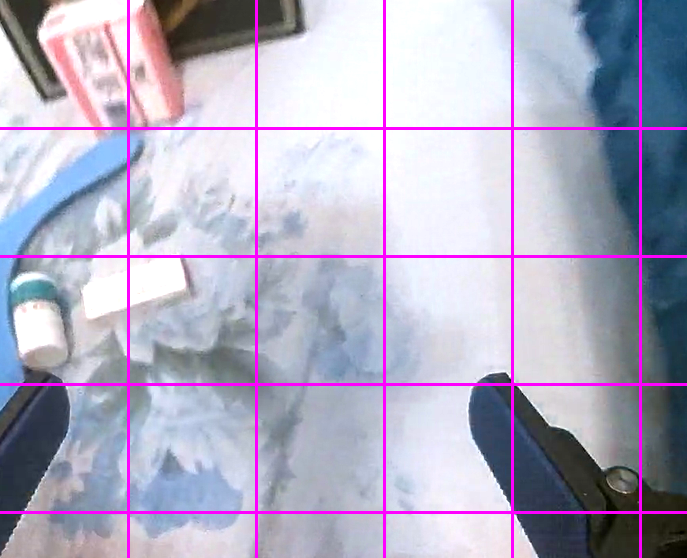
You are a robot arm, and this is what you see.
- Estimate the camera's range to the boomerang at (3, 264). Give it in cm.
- Approx. 29 centimetres
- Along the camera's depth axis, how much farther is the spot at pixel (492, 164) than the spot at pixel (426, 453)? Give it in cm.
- Approx. 9 centimetres
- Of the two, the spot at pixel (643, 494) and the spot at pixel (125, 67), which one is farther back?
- The spot at pixel (125, 67)
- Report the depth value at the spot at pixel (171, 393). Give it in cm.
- Approx. 27 centimetres
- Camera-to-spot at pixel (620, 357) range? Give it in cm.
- Approx. 28 centimetres
